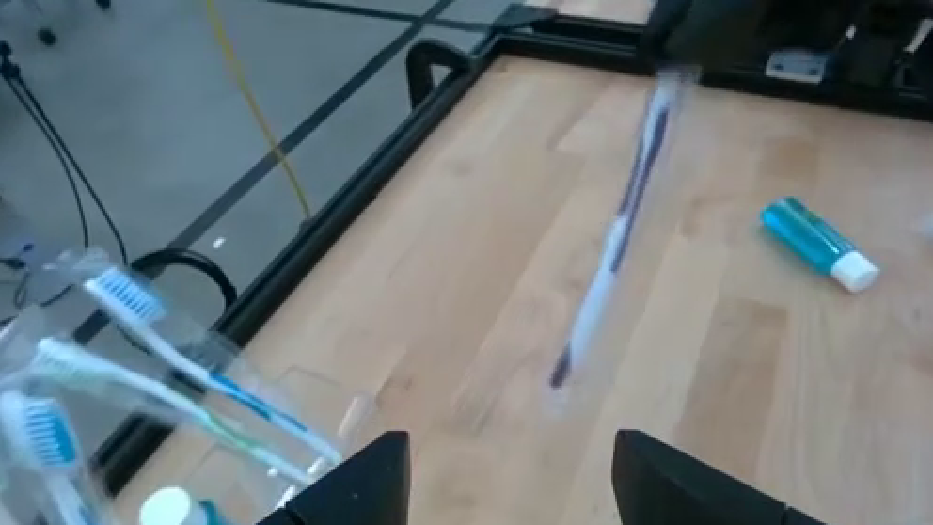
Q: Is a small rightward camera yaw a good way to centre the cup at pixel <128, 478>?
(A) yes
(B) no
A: (B) no
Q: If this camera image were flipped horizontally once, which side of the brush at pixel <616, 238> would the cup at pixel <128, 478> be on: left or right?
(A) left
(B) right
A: (B) right
